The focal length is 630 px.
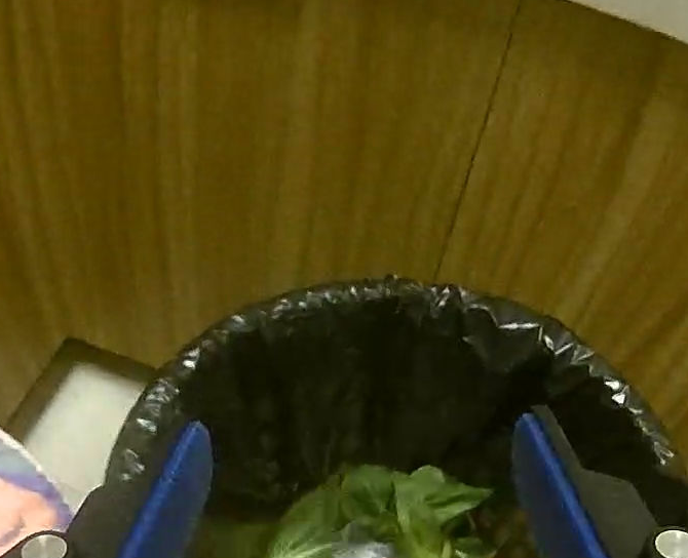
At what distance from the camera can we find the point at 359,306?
1.106 ft

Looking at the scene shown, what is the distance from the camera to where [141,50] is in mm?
585

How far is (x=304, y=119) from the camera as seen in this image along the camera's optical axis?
1.934 feet

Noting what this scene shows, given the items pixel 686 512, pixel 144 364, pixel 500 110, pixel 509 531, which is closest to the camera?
pixel 686 512

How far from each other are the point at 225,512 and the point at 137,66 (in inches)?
18.19

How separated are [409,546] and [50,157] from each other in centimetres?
61.1

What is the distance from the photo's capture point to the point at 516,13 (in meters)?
0.464

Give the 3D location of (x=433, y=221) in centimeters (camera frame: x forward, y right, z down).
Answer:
(62.9, 9.0, -5.8)

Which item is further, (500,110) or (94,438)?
(94,438)

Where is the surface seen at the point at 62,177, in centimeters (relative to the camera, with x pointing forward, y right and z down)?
(73.4, -35.7, -12.6)

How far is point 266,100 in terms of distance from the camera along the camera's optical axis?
586 millimetres

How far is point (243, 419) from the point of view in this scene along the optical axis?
325 millimetres

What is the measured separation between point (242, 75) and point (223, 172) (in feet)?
0.404

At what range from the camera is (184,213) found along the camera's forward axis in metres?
0.719

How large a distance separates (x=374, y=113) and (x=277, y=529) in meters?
0.372

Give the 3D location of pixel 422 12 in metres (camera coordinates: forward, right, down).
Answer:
(0.487, 0.064, -0.220)

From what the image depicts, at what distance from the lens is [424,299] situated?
1.119 ft

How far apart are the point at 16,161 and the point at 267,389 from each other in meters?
0.563

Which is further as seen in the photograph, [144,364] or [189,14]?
[144,364]

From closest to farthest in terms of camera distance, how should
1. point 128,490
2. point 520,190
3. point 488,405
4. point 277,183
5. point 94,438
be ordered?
point 128,490 → point 488,405 → point 520,190 → point 277,183 → point 94,438

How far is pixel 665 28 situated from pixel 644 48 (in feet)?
0.109

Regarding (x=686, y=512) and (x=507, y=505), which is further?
(x=507, y=505)

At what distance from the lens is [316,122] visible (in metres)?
0.590
